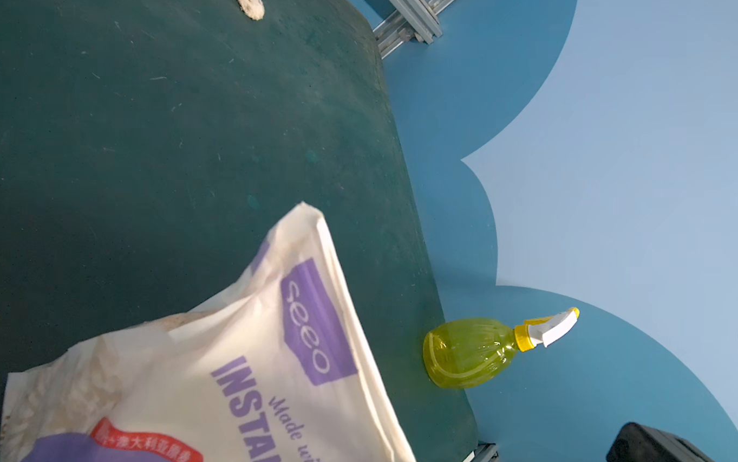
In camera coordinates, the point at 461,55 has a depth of 61.4 centimeters.
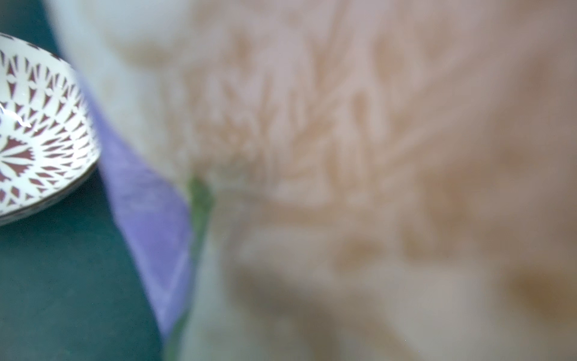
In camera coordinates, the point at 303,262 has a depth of 12.3 centimeters.
